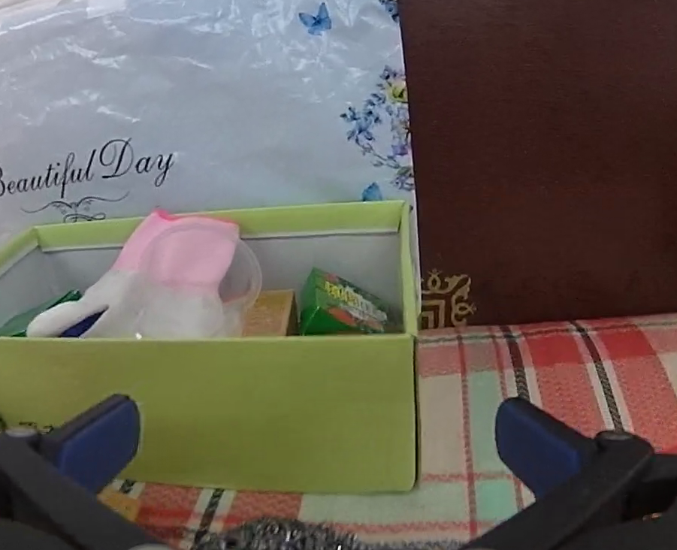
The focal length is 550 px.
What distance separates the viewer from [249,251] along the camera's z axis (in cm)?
36.3

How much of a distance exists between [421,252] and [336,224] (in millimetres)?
61

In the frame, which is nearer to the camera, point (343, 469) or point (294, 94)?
point (343, 469)

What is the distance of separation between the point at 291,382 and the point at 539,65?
244 millimetres

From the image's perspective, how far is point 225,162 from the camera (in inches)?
13.91

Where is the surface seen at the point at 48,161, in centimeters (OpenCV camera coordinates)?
(-21.0, -8.2, 36.0)

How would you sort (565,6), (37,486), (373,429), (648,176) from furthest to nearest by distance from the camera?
(648,176) > (565,6) > (373,429) > (37,486)

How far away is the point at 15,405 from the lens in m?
0.246

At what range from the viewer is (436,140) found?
0.339 metres

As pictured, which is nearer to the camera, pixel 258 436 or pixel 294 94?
pixel 258 436

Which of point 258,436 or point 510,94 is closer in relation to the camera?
point 258,436

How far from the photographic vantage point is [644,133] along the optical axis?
323 mm

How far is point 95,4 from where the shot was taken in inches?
12.49

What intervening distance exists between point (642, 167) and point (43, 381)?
378mm

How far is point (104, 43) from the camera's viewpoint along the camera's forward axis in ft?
1.069

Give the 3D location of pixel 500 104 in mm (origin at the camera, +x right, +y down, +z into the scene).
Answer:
(101, -105, 327)

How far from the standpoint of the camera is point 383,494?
0.248 metres

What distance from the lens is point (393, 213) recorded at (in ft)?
1.141

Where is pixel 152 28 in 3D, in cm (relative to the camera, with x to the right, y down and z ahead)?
(-11.9, -15.9, 32.1)

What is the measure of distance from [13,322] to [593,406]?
1.220ft

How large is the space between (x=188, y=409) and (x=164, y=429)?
0.068 feet

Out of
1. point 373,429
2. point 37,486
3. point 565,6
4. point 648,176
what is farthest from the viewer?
point 648,176

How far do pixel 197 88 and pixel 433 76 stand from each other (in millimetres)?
149
